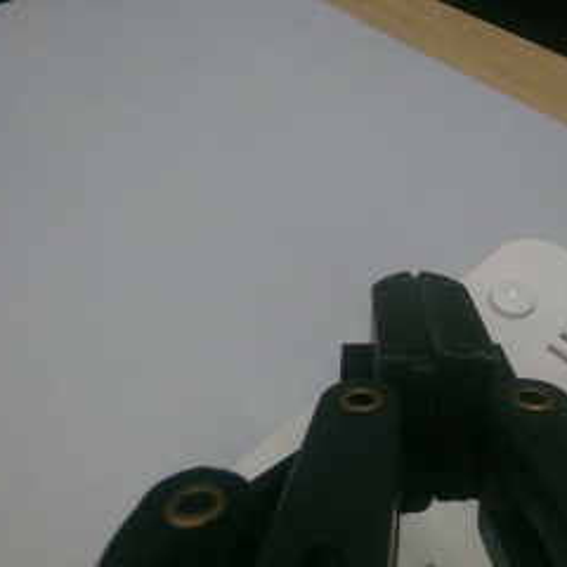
* **depth at the round white button:** 0.164 m.
* **the round white button grip opening:** 0.014 m.
